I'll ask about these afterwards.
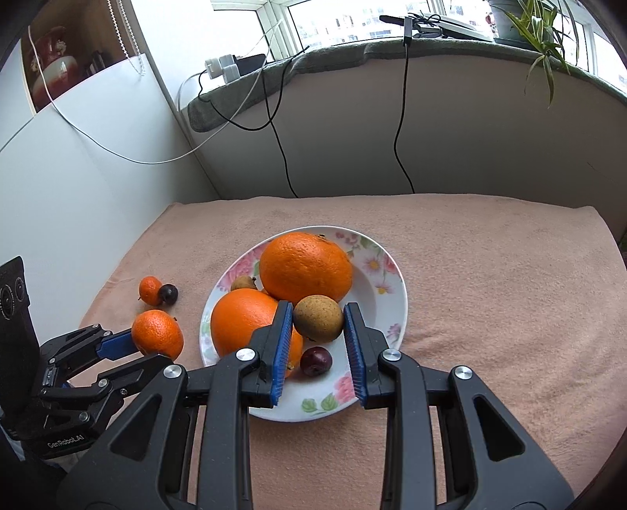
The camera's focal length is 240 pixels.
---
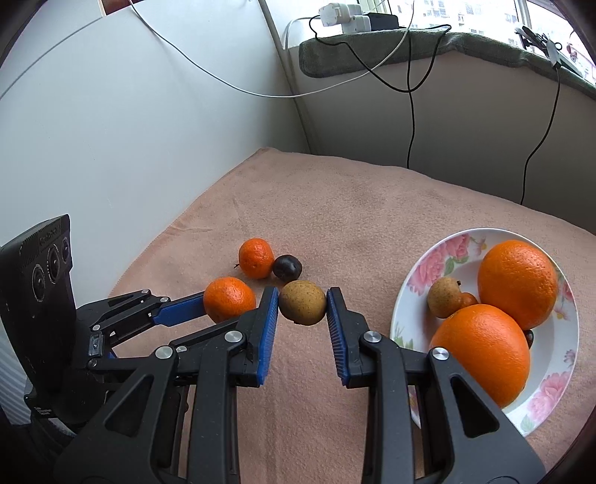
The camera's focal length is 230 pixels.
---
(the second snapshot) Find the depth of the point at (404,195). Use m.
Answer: 0.246m
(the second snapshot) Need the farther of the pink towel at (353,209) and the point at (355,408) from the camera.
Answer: the pink towel at (353,209)
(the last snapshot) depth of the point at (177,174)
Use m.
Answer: 0.321m
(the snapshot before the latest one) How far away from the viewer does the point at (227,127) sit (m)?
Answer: 0.446m
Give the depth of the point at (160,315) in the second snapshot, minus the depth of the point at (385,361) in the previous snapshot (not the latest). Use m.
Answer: 0.062m
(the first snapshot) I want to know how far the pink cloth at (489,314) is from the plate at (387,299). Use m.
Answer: 0.092m
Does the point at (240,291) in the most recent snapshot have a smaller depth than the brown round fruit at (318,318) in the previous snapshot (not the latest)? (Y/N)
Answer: N
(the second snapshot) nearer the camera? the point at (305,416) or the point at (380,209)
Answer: the point at (305,416)
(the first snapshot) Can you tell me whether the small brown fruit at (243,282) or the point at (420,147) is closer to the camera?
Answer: the small brown fruit at (243,282)
